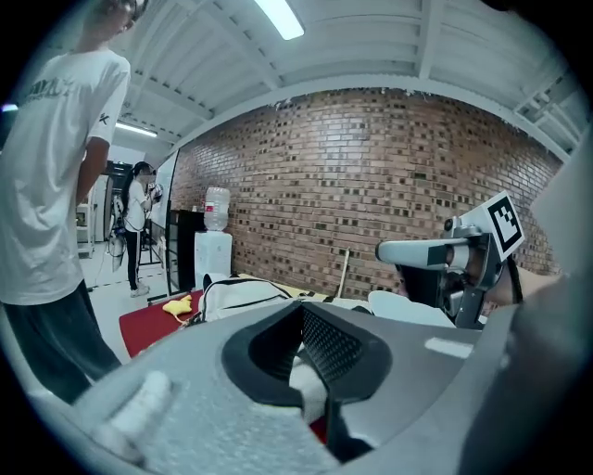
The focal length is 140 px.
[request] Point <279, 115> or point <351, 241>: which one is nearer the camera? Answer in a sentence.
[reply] Point <351, 241> is in front.
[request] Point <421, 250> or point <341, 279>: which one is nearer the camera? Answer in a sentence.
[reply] Point <421, 250> is in front.
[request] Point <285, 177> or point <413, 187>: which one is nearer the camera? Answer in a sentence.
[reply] Point <413, 187> is in front.
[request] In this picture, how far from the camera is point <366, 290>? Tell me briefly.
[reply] Approximately 100.3 centimeters.
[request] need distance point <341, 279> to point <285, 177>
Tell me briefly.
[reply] 100.5 centimeters
